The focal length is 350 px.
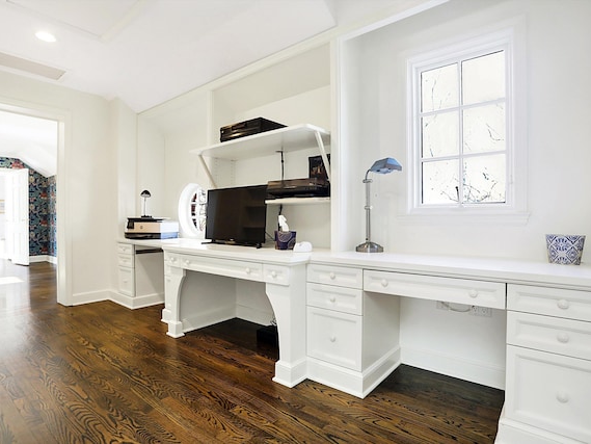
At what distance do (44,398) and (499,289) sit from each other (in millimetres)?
2516

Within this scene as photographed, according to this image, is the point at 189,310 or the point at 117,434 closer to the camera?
the point at 117,434

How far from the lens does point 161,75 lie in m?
3.56

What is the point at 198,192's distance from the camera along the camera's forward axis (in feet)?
14.7

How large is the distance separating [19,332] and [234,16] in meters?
3.29

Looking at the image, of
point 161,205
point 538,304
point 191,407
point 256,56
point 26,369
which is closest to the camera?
point 538,304

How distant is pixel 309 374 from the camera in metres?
2.27

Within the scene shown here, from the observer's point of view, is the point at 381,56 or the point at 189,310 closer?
the point at 381,56

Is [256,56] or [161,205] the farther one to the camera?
[161,205]

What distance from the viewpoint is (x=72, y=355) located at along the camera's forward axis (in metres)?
2.64

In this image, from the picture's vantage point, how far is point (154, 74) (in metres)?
3.58

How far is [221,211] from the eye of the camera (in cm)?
325

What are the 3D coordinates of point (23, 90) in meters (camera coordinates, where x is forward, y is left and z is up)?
(3.75, 2.91, 1.40)

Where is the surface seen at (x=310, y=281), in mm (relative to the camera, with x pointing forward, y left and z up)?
(2275, -95, -385)

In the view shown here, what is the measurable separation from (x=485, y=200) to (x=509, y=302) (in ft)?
2.74

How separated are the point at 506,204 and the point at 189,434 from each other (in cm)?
214

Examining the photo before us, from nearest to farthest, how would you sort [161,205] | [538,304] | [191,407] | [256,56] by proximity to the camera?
1. [538,304]
2. [191,407]
3. [256,56]
4. [161,205]

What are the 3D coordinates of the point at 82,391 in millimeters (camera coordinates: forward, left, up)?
(2102, 1277, -1015)

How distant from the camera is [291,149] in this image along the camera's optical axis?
3002 mm

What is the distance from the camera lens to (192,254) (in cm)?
287

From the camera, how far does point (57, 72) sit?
367 centimetres

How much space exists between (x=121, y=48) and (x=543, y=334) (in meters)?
3.84

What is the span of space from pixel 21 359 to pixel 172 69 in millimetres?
2755
